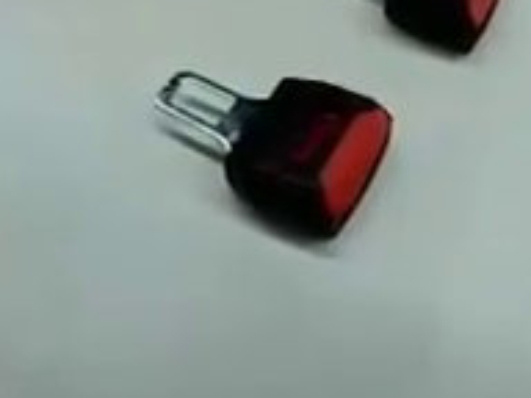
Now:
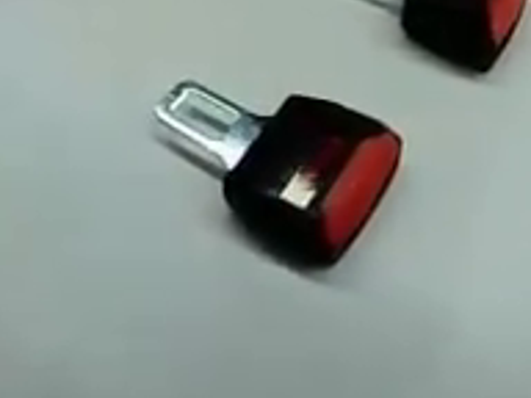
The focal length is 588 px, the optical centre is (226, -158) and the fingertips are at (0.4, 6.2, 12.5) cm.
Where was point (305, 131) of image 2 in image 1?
[300, 110]
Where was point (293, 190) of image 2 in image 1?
[291, 165]
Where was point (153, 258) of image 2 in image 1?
[157, 240]
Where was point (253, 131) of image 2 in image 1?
[249, 114]
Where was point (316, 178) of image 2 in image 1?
[313, 153]
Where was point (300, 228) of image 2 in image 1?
[299, 201]
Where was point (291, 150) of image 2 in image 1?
[288, 128]
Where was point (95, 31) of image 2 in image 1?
[90, 31]
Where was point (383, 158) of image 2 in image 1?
[376, 133]
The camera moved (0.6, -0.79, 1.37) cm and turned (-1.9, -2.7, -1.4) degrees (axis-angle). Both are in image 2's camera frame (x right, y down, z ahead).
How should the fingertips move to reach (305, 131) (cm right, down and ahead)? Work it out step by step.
In image 1: (300, 110)
Lens distortion: too large to triangulate
Depth ≈ 17.9 cm
Right of the camera ≈ 2.6 cm
Down from the camera ≈ 9.7 cm
From the fingertips = (right, down, depth) - fingertips = (2.6, 9.7, 17.9) - (0.4, 6.2, 12.5) = (2.2, 3.5, 5.4) cm
Between the fingers? no
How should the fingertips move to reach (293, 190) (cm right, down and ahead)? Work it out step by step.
In image 1: (291, 165)
Lens distortion: too large to triangulate
Depth ≈ 16.1 cm
Right of the camera ≈ 2.1 cm
Down from the camera ≈ 11.0 cm
From the fingertips = (right, down, depth) - fingertips = (2.1, 11.0, 16.1) - (0.4, 6.2, 12.5) = (1.7, 4.8, 3.6) cm
Between the fingers? no
